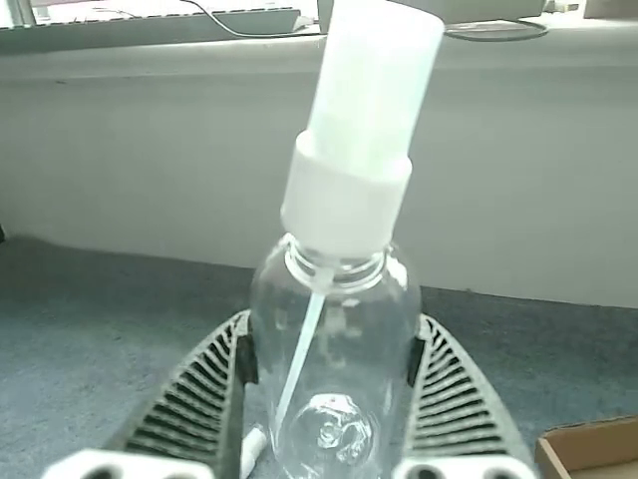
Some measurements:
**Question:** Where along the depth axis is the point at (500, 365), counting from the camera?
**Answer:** That's 15.6 inches.

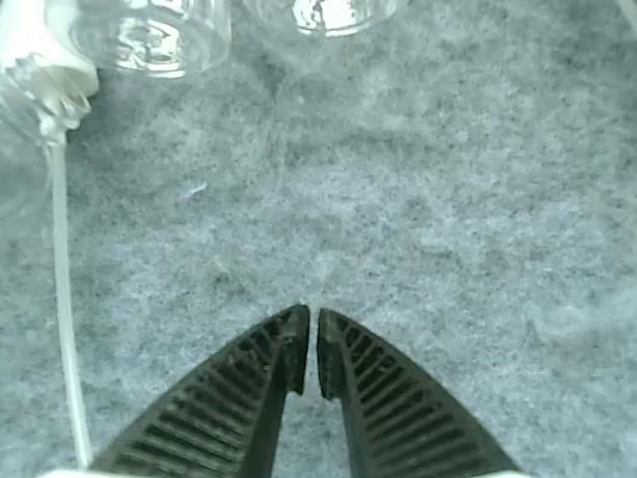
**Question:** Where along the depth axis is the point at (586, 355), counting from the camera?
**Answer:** That's 5.0 inches.

